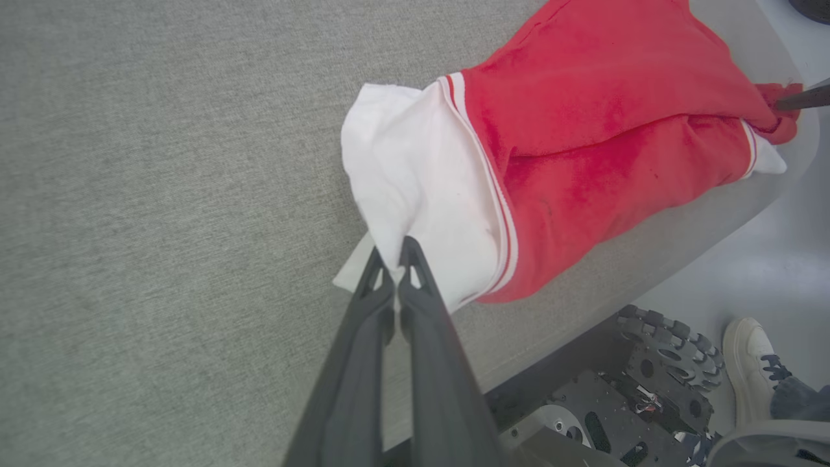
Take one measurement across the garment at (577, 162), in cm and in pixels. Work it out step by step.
Actual span ≈ 15.9 cm
Opposite edges: (518, 31), (612, 237)
Apparent span = √((612 − 518)² + (237 − 31)²) = 226 px
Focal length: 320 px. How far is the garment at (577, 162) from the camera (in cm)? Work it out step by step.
Depth = focal length × actual span ÷ apparent span = 320 × 15.9 ÷ 226 = 22.5 cm
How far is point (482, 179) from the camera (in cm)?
17.1
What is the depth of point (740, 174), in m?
0.25
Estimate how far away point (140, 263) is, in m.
0.14
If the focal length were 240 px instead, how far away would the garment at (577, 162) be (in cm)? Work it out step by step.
Depth = focal length × actual span ÷ apparent span = 240 × 15.9 ÷ 226 = 16.9 cm
